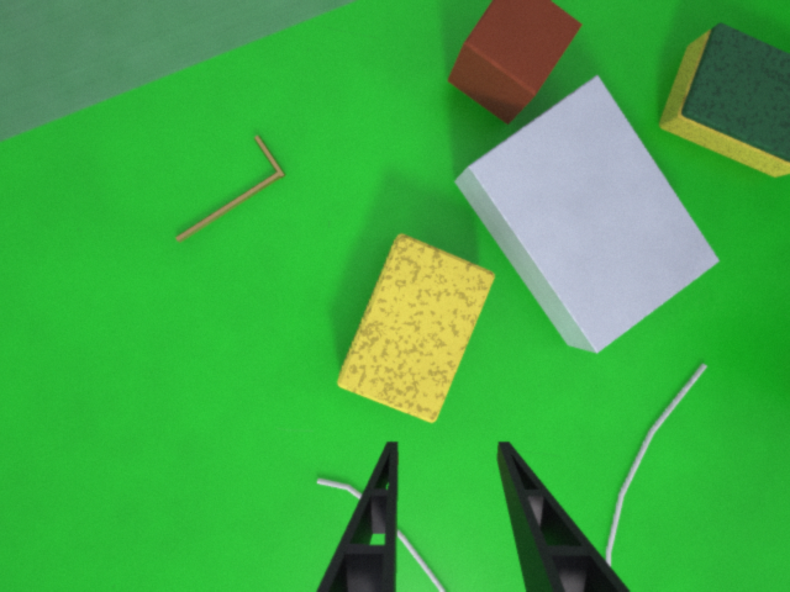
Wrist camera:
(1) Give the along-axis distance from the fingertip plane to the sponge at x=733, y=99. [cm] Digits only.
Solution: 19.8
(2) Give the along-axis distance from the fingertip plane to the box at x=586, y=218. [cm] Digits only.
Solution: 15.5
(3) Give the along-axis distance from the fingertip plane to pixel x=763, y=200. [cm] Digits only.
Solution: 20.9
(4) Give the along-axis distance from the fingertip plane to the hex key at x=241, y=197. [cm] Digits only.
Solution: 17.2
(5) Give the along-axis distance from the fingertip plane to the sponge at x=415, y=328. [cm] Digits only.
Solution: 13.2
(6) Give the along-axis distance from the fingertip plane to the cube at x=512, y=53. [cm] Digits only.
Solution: 17.0
